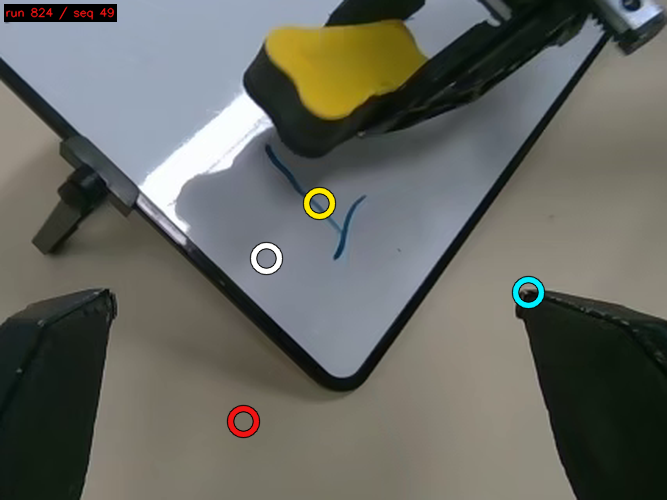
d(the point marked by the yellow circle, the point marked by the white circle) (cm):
3.2
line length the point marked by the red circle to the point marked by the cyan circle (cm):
13.4
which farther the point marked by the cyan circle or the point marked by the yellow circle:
point marked by the yellow circle
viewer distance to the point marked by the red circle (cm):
21.4
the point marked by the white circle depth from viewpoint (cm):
21.8
